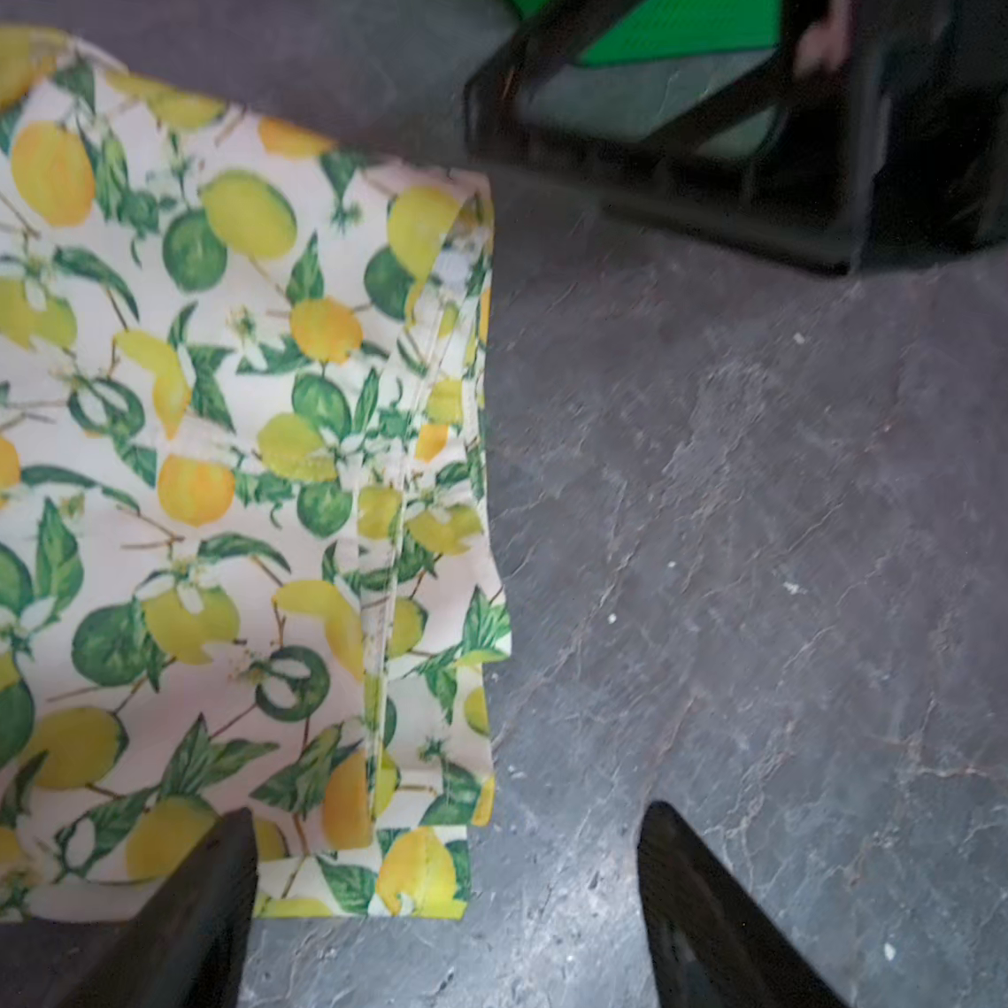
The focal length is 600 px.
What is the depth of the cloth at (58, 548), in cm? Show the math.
Physical size ≈ 21.4 cm
Endpoints: (54, 917), (64, 35)
Size in pixels = √((64 - 54)² + (917 - 35)²) = 882 px
Distance = focal length · physical size / size in pixels = 600 · 21.4 / 882 = 14.6 cm
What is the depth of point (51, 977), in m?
0.144
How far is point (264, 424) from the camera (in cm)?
18.8
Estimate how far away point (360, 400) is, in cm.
20.0
